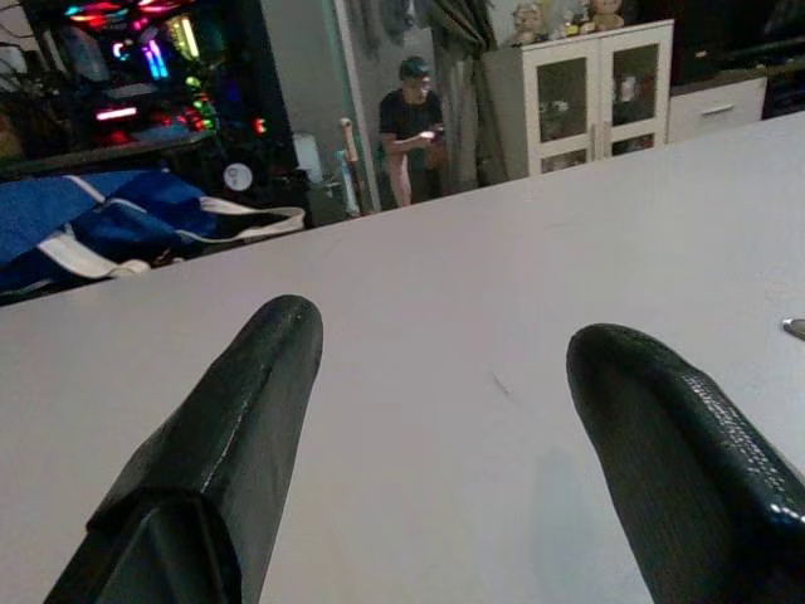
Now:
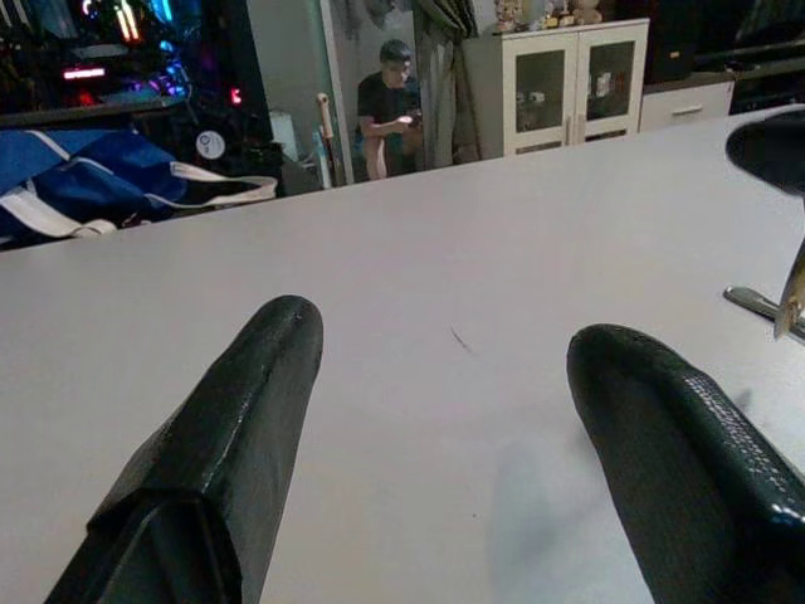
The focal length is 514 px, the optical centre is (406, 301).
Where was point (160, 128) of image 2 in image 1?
[189, 164]
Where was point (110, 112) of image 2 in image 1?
[141, 151]
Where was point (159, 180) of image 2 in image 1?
[189, 216]
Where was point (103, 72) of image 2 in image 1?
[135, 111]
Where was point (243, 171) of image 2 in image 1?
[270, 201]
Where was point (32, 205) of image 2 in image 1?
[70, 248]
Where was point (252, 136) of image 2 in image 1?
[278, 165]
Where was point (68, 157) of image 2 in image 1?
[103, 199]
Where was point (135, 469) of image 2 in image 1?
on the gripper
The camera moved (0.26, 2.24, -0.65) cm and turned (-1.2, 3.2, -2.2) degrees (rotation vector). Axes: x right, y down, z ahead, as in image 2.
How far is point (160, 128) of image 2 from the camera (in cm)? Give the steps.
Same point in image 1: (189, 164)
Lens distortion: small
Corrected for the turn = (189, 164) rotated by (1.2, -3.2, 2.2) degrees = (159, 140)
Disparity in y = 140 - 128 = 12 px
Pixels from centre = 140 - 301 = -161 px
Depth = (focal length * move down - pixels from centre * move ahead) / disparity = (514 * 2.24 - (-161) * (-0.65)) / 12 = (1151.36 - 104.65) / 12 = 1046.71 / 12 = 87.2 cm
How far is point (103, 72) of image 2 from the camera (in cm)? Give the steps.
Same point in image 1: (135, 111)
Lens distortion: small
Corrected for the turn = (135, 111) rotated by (1.2, -3.2, 2.2) degrees = (103, 81)
Disparity in y = 81 - 72 = 9 px, too small to triangulate
Estimated depth ~ 103.9 cm
